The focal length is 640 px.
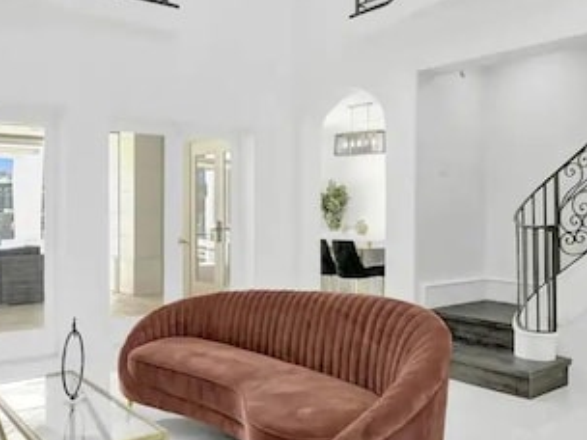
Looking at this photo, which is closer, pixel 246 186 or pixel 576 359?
pixel 576 359

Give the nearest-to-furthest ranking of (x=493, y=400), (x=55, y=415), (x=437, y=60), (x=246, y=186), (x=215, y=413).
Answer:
(x=55, y=415) → (x=215, y=413) → (x=493, y=400) → (x=437, y=60) → (x=246, y=186)

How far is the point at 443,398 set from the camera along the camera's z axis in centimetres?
295

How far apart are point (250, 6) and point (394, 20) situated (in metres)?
1.77

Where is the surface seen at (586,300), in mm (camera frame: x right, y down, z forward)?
(2269, 621, 5393)

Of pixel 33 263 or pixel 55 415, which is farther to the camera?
pixel 33 263

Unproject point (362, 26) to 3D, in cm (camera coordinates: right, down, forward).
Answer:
(65, -191, 635)

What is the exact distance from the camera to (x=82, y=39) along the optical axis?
5.54m

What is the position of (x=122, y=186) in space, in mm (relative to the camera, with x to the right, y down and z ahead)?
(-1727, -341, 6295)

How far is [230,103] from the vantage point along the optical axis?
22.0 ft

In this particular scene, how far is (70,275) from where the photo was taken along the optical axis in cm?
560

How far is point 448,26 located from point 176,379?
3978 mm

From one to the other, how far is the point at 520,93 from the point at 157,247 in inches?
161

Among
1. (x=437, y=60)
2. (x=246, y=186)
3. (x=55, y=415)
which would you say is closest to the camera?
(x=55, y=415)

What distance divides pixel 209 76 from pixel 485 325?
3.54 m

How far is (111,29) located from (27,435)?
165 inches

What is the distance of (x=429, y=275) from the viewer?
650 cm

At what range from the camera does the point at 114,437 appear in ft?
8.61

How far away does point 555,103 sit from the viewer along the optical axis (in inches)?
266

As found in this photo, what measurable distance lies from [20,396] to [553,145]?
547 centimetres

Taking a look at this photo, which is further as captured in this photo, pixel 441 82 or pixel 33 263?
pixel 441 82

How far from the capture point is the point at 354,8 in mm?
6735

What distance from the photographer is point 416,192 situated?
6.22m
